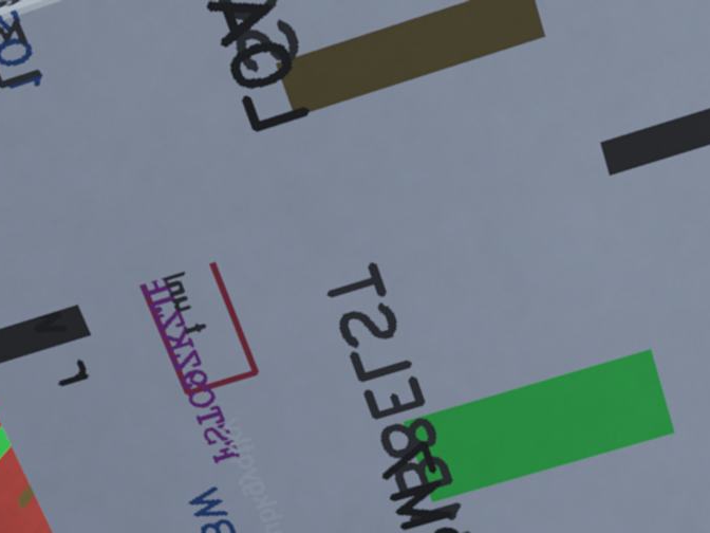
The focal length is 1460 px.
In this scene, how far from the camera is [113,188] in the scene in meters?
0.238

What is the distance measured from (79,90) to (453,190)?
62 mm

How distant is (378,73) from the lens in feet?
0.757

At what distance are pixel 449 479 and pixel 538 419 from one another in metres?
0.019

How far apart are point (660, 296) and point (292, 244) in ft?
0.204

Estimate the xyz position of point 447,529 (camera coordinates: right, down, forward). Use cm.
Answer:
(1.7, 4.7, 26.1)

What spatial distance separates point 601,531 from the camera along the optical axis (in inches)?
10.29

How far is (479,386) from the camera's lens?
25.1cm

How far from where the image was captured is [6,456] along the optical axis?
474 mm

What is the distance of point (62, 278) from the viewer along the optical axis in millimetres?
244

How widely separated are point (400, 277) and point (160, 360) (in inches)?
1.71

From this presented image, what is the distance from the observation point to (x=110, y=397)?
0.252 meters

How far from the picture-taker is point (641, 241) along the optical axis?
24.1 centimetres

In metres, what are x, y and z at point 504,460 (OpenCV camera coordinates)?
(0.026, 0.034, 0.256)

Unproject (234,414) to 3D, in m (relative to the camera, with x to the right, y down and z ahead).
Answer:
(-0.021, 0.025, 0.253)

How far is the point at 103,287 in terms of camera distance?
0.245 meters

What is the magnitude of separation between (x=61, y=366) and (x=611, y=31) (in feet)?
0.351

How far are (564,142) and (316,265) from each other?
4.5 centimetres
